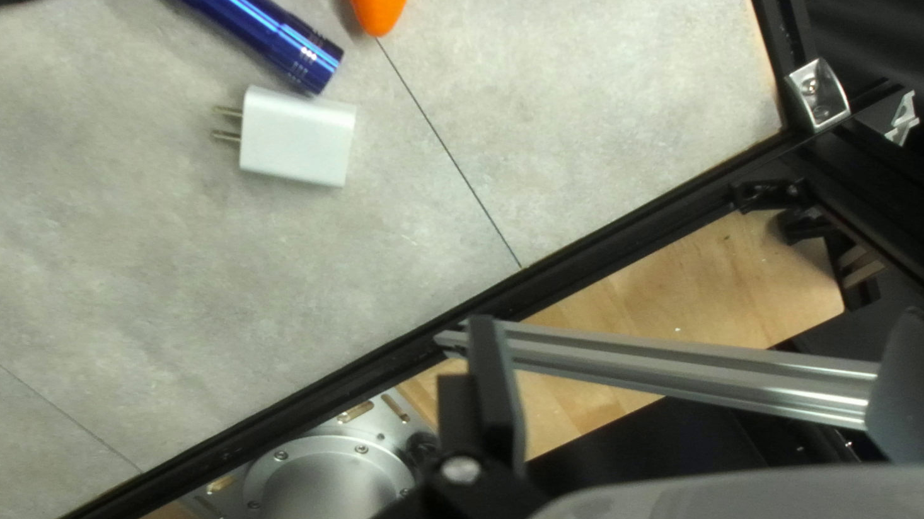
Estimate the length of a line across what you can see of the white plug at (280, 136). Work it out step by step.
True span ≈ 3.9 cm
Endpoints: (274, 175), (288, 95)
Span in the image = √((288 − 274)² + (175 − 95)²) = 81 px
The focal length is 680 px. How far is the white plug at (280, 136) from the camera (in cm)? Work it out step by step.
Depth = focal length × true span / span in the image = 680 × 3.9 / 81 = 32.7 cm
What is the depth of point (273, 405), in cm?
45.0
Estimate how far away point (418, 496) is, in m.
0.108
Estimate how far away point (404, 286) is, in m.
0.407
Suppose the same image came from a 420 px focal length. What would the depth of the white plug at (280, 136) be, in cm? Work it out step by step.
Depth = focal length × true span / span in the image = 420 × 3.9 / 81 = 20.2 cm
